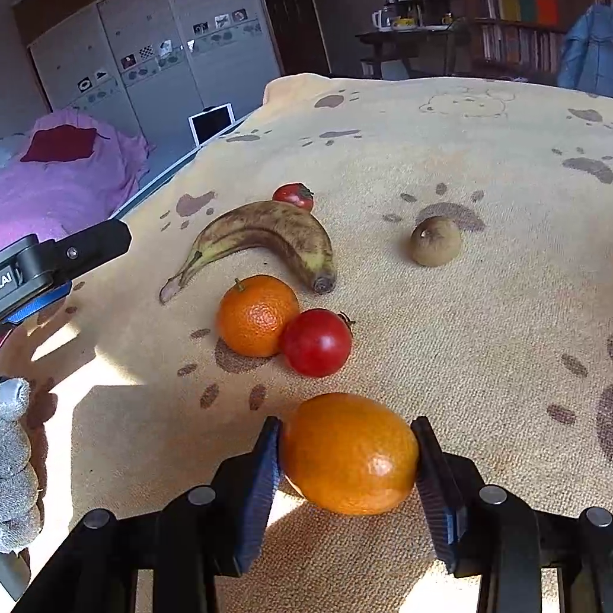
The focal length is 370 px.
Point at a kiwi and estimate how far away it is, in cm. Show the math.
Pixel: (435, 240)
Edge pixels: (432, 217), (438, 266)
Size in pixels = √((438 - 432)² + (266 - 217)²) = 49 px
Actual size ≈ 2.6 cm
Depth = focal length × actual size / size in pixels = 370 × 2.6 / 49 = 19.6 cm
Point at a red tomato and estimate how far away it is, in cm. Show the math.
Pixel: (316, 339)
Edge pixels: (287, 360), (348, 325)
Size in pixels = √((348 - 287)² + (360 - 325)²) = 70 px
Actual size ≈ 3.0 cm
Depth = focal length × actual size / size in pixels = 370 × 3.0 / 70 = 15.9 cm
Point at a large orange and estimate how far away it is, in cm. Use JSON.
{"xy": [346, 451], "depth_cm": 9.7}
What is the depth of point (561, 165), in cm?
23.0
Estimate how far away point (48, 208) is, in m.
0.898
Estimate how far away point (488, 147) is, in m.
0.262
